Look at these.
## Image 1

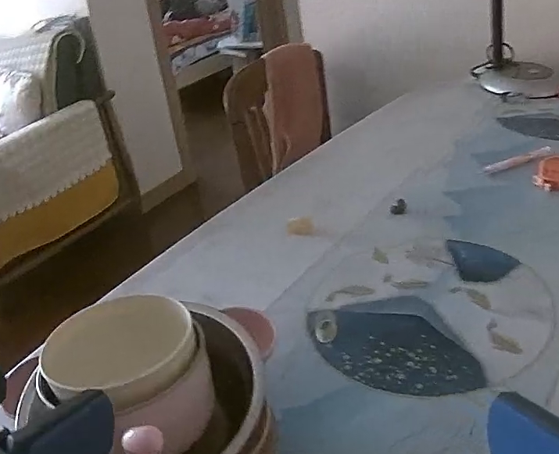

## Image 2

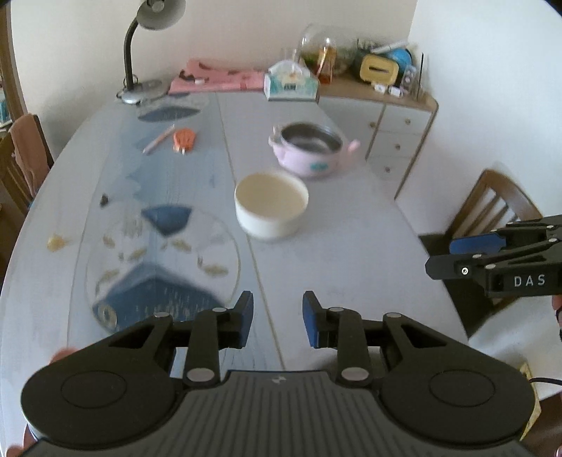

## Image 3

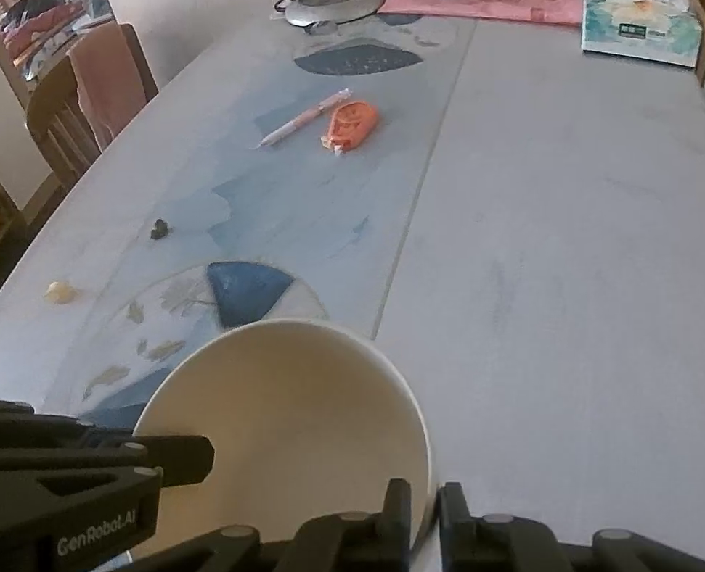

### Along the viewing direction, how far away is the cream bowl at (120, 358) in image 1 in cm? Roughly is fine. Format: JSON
{"answer_cm": 38}

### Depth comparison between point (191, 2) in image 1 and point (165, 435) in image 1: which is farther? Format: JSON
{"answer": "point (191, 2) in image 1"}

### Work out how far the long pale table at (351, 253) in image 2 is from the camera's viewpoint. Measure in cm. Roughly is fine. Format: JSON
{"answer_cm": 41}

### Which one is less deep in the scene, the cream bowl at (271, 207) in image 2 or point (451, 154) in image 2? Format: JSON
{"answer": "cream bowl at (271, 207) in image 2"}

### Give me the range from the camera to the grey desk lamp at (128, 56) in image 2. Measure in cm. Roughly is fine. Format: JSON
{"answer_cm": 62}

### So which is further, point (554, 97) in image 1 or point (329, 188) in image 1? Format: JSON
{"answer": "point (554, 97) in image 1"}

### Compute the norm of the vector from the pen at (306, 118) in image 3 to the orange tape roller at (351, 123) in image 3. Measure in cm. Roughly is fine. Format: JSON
{"answer_cm": 7}

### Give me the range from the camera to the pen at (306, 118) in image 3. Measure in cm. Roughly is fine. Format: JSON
{"answer_cm": 62}

